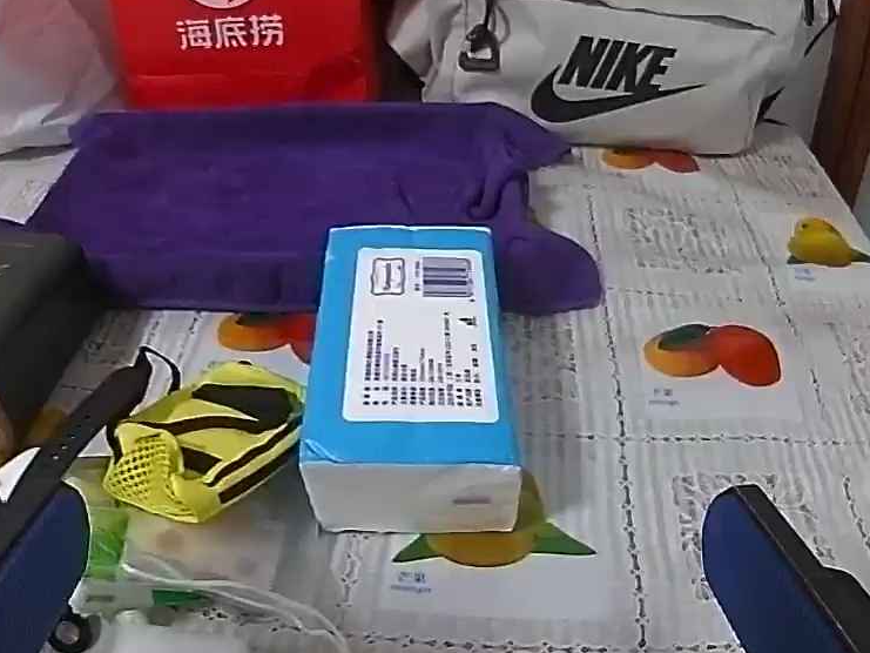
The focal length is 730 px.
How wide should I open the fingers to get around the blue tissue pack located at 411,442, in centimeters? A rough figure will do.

9 centimeters

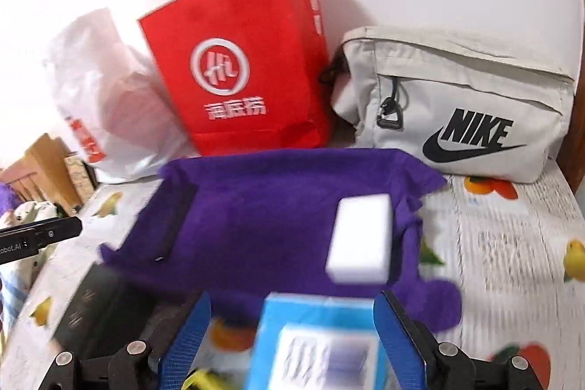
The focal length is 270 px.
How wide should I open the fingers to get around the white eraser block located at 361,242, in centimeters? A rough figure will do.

5 centimeters

